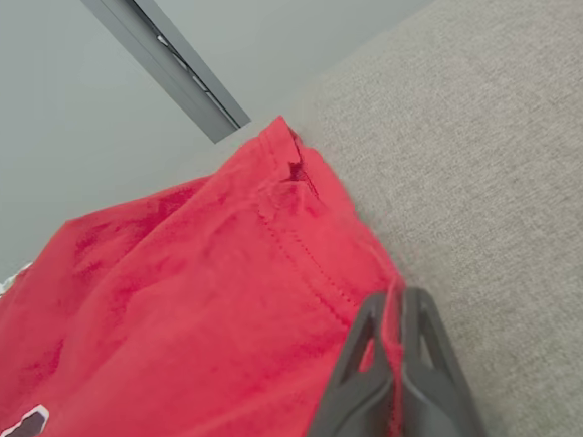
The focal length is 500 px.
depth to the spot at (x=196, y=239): 22.2 centimetres
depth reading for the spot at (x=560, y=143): 15.9 centimetres
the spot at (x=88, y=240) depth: 27.2 centimetres
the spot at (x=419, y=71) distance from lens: 26.2 centimetres
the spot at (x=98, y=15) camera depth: 64.3 centimetres
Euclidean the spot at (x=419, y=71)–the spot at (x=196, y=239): 14.4 centimetres
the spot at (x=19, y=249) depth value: 81.3 centimetres
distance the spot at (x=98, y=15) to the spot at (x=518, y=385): 65.8 centimetres
